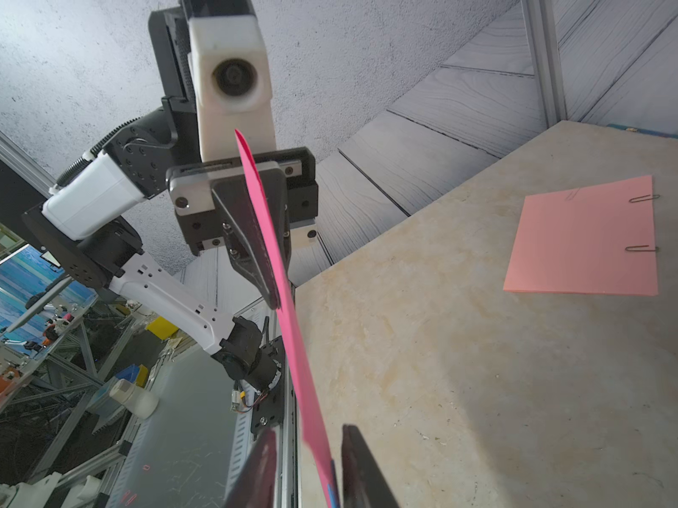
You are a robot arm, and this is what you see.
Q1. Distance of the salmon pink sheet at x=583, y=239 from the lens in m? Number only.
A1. 0.434

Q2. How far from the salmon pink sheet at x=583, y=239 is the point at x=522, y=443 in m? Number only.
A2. 0.280

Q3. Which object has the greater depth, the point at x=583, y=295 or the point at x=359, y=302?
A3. point at x=359, y=302

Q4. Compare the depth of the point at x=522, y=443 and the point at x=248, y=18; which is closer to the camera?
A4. point at x=248, y=18

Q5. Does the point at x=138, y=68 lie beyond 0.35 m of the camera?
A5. Yes.

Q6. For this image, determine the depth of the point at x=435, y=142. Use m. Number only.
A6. 0.671

